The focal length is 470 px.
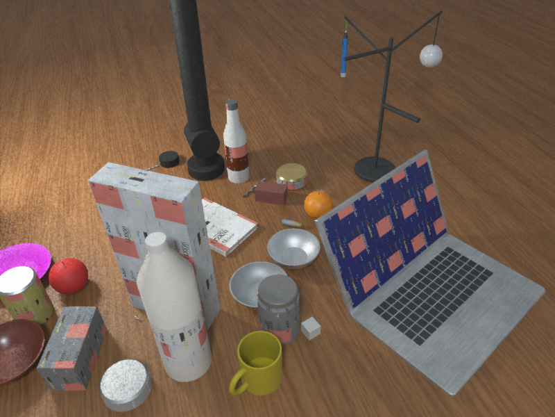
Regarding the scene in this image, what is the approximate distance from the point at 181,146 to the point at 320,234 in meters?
0.726

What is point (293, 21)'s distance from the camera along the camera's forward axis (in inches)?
90.43

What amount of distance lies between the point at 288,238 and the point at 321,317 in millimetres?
221

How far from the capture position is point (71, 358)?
0.802 meters

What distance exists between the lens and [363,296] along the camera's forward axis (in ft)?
3.100

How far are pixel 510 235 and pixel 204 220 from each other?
73.8 cm

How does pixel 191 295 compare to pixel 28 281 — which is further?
pixel 28 281

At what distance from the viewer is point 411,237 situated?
1020 mm

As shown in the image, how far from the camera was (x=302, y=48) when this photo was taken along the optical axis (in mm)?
2027

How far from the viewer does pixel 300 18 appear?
2333 mm

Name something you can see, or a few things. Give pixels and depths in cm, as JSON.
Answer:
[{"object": "can", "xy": [292, 176], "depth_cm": 125.4}, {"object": "jar", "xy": [279, 307], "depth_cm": 81.7}, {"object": "block", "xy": [311, 328], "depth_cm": 89.0}, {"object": "mug", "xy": [258, 356], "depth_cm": 86.7}]

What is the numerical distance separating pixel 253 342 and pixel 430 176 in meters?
0.538

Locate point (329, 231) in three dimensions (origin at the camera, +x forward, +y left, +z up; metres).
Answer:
(0.886, -0.099, -0.043)

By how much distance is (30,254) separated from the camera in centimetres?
109.1

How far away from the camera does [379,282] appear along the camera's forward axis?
0.968m

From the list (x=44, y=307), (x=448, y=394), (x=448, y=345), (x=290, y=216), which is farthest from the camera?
(x=290, y=216)

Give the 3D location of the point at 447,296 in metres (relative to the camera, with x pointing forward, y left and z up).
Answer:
(0.956, -0.346, -0.179)

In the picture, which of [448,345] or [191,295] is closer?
[191,295]
